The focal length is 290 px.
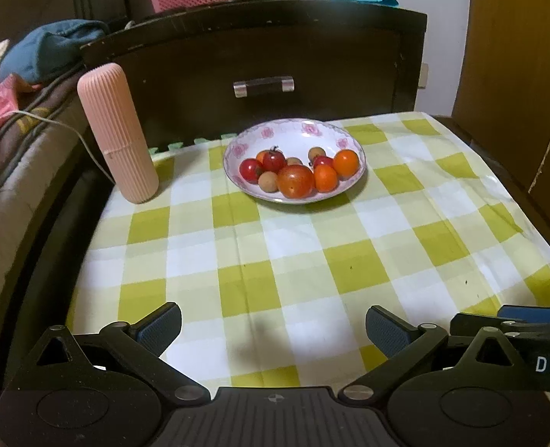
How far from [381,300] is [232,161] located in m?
0.252

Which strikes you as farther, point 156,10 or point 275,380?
point 156,10

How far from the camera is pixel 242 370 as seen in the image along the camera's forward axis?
0.714 ft

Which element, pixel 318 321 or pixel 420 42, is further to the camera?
pixel 420 42

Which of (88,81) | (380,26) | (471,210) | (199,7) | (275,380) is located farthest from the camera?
(199,7)

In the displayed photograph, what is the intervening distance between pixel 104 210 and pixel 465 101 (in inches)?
43.83

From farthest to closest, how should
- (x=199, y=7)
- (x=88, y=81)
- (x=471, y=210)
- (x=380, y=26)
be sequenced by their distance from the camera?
(x=199, y=7) → (x=380, y=26) → (x=471, y=210) → (x=88, y=81)

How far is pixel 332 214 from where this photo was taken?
0.336 m

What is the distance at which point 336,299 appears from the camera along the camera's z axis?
26.2 centimetres

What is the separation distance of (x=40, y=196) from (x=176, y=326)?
0.282 meters

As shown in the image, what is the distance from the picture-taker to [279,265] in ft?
0.959

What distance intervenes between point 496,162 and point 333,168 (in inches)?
29.95

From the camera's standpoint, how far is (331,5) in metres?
0.328

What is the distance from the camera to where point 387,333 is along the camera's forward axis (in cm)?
11.0

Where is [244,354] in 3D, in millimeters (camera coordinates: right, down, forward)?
(-27, 112, 228)

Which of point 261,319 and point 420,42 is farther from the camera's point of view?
point 420,42

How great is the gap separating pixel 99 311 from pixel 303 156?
13.06 inches

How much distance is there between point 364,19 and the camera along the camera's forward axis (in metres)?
0.344

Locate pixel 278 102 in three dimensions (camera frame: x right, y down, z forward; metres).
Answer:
(0.005, -0.198, 0.441)

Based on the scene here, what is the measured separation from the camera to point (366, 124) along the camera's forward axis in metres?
0.459

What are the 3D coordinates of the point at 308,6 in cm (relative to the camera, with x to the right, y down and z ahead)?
(4.7, -31.7, 32.7)

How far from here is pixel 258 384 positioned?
0.685ft

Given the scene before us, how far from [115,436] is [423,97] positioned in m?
1.110
